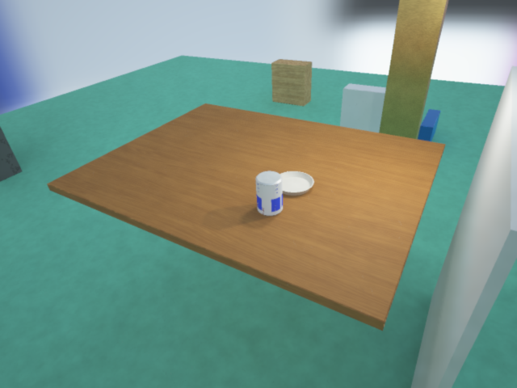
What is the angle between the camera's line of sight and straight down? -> 56 deg
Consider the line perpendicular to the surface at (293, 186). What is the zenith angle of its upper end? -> 0 deg
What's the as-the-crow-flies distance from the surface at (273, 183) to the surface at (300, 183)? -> 21.0 centimeters
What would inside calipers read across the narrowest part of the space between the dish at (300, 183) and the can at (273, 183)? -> 4.2 centimeters
